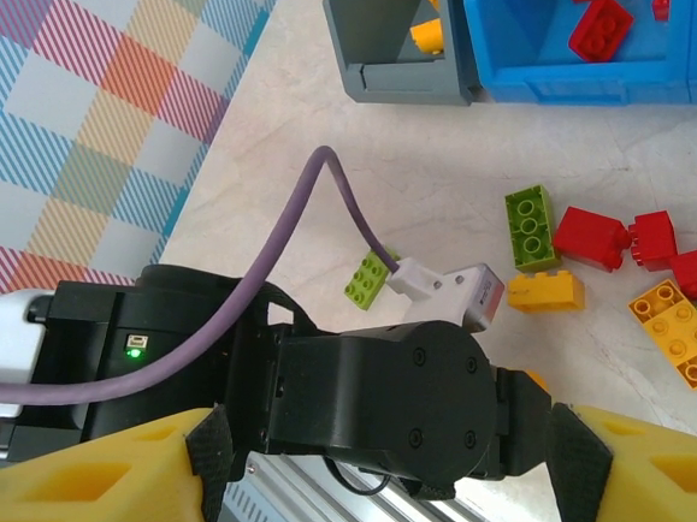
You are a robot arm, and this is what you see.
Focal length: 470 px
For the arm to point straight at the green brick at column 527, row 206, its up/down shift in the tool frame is 0.06 m down.
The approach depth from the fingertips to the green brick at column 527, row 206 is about 0.29 m.
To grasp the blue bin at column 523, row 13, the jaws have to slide right.
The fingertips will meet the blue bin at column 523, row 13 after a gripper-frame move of 0.12 m right, 0.08 m up and 0.38 m forward.
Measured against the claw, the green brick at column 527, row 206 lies right.
